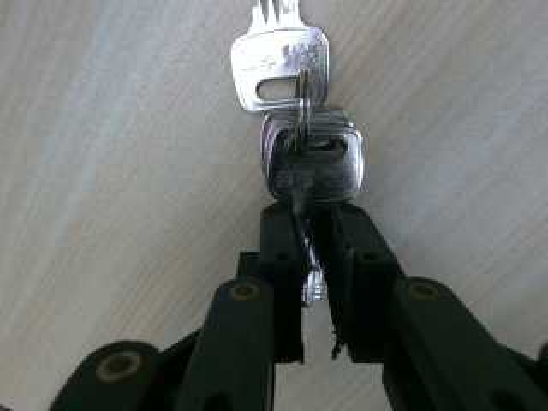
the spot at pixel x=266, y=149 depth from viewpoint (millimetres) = 85
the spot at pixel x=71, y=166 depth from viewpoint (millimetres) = 108
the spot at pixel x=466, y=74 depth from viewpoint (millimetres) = 96
